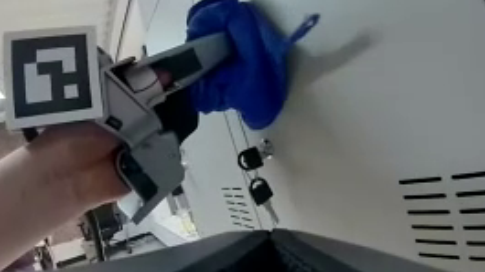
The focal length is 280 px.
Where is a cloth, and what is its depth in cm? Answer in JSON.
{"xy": [249, 86], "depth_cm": 24.1}
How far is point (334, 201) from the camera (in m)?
0.219
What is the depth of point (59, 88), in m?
0.152
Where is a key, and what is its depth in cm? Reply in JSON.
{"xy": [260, 192], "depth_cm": 26.3}
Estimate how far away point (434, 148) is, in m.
0.146
